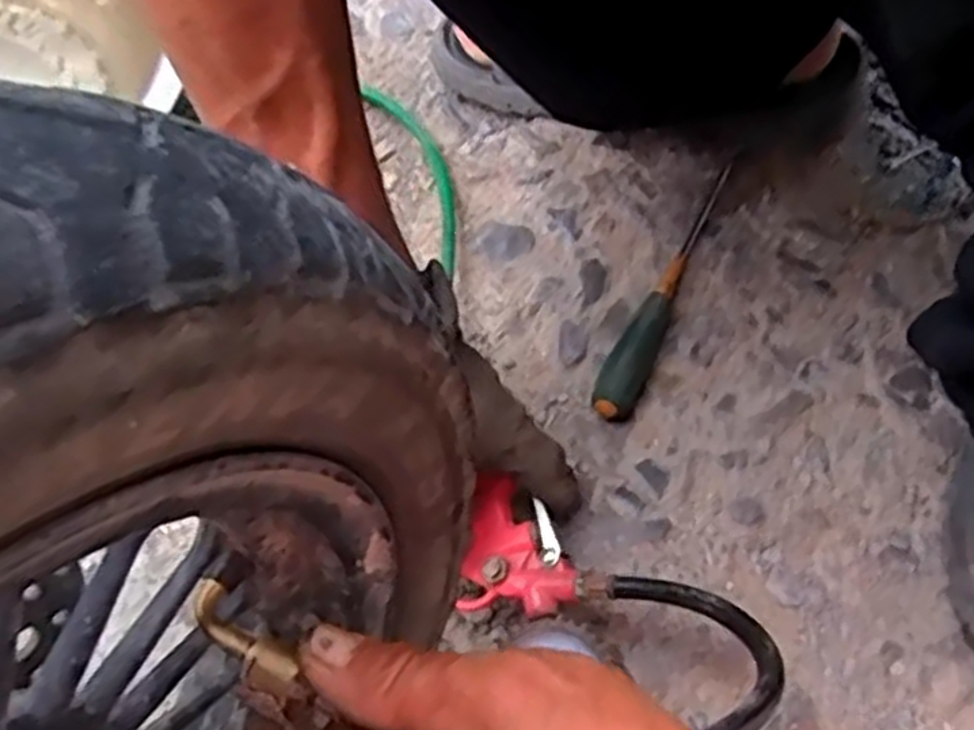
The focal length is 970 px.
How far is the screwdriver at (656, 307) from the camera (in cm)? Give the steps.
Edge pixels: (734, 160), (603, 420)
Physical span across the view ≈ 17.4 cm
Span in the image = √((734 - 603)² + (420 - 160)²) = 291 px
Depth = focal length · physical span / span in the image = 970 · 17.4 / 291 = 58.0 cm
